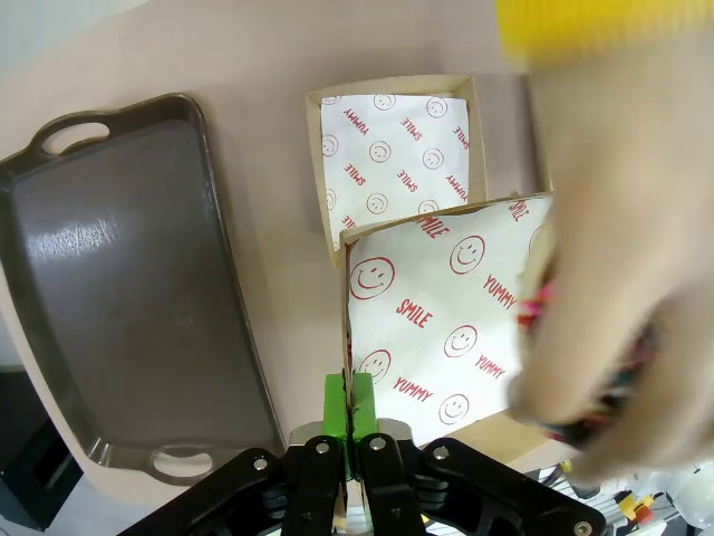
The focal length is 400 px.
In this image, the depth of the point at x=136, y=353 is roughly 15 in.
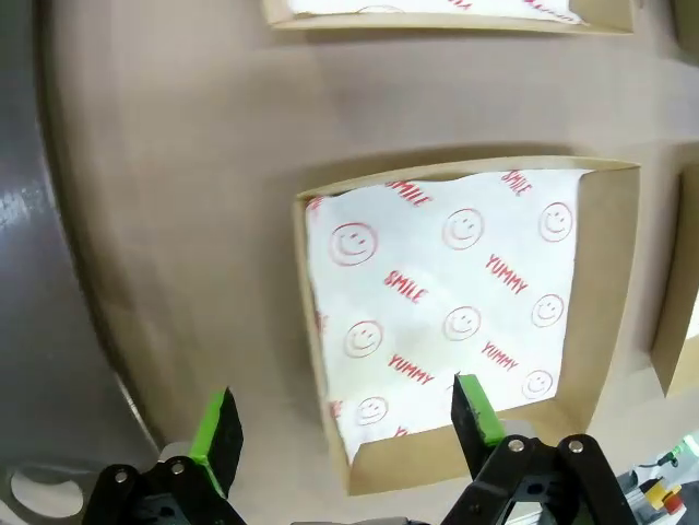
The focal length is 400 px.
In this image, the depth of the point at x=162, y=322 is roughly 6 in.
